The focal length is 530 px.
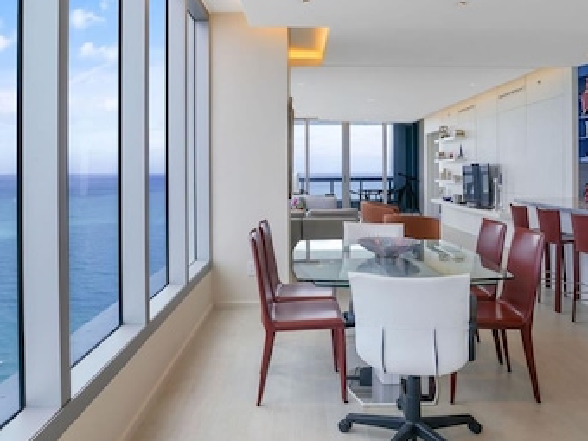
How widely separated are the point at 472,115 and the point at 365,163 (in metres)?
5.31

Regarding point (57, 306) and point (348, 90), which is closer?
point (57, 306)

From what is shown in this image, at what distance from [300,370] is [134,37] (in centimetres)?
235

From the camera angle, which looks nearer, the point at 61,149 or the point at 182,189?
the point at 61,149

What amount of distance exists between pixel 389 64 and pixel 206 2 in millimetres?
2517

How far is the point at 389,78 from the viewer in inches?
313

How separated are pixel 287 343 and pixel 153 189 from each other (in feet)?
5.21

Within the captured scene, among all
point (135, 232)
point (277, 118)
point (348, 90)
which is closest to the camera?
point (135, 232)

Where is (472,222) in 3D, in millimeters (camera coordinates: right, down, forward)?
(3424, 13, 10083)

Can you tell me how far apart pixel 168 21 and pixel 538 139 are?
5.71 metres

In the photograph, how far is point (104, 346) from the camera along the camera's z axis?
107 inches

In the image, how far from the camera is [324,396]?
323 cm

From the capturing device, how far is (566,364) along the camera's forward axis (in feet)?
12.0

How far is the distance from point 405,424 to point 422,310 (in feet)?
2.18

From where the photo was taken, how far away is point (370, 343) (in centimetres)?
239

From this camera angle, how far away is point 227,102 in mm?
5035

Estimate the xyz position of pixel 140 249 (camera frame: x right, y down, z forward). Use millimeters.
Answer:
(-857, 156, 3066)

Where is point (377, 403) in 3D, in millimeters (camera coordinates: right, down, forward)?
(481, 1030, 3113)

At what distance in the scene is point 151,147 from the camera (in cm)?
332

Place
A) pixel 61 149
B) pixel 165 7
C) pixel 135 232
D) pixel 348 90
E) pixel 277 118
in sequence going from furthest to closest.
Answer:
pixel 348 90
pixel 277 118
pixel 165 7
pixel 135 232
pixel 61 149

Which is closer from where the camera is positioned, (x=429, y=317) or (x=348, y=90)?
(x=429, y=317)

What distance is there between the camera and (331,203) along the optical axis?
958cm

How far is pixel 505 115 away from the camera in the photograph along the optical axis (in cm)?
880
